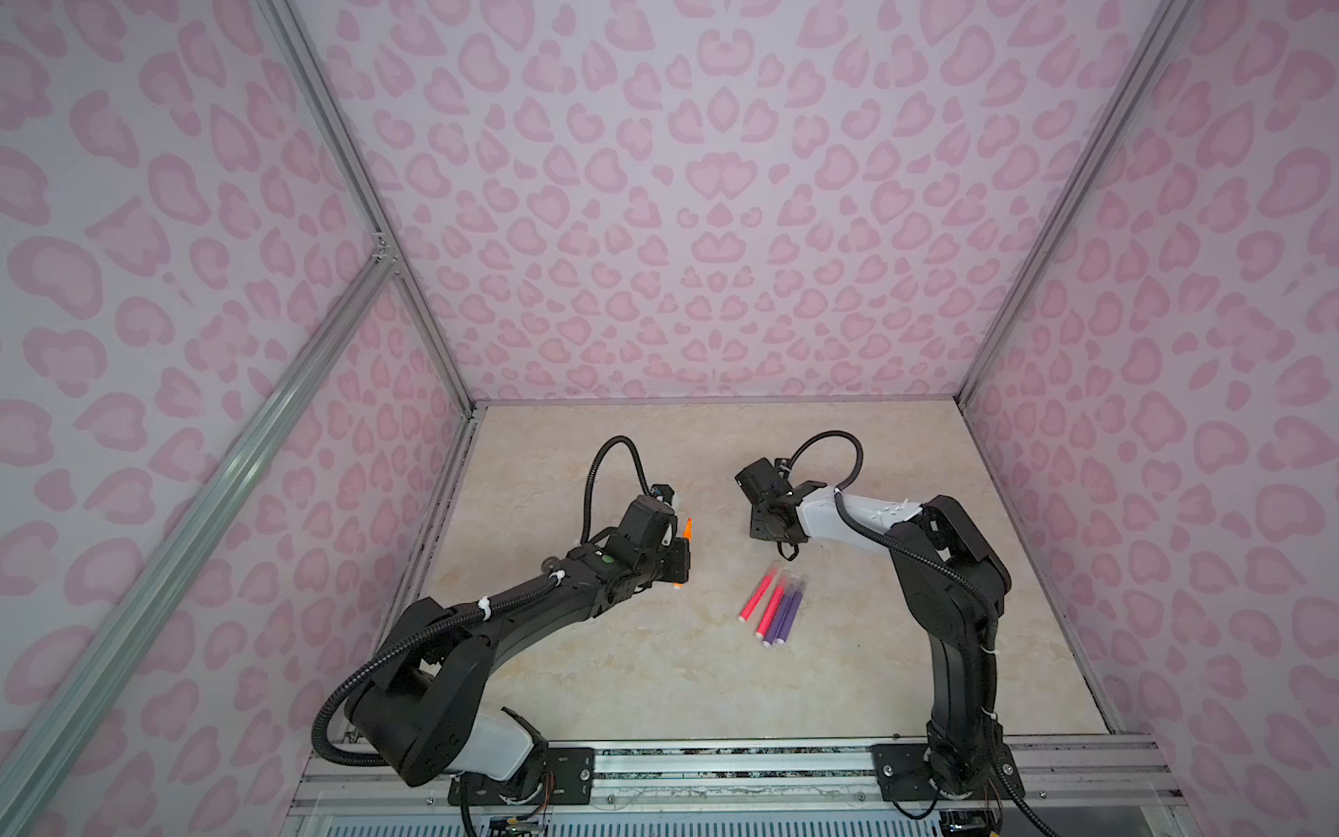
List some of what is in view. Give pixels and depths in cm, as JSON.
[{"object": "aluminium base rail", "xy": [888, 775], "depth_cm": 74.6}]
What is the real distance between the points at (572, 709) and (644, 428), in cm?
58.7
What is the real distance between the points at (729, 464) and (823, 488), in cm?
39.9
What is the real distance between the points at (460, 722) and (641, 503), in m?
0.322
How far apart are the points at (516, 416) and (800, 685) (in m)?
0.835
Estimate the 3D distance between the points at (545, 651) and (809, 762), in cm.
44.6
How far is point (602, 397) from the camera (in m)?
1.260
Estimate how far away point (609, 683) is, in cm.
83.9
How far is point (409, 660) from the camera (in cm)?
48.2
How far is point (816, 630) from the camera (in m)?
0.888
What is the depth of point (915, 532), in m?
0.543
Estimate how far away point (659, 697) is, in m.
0.822
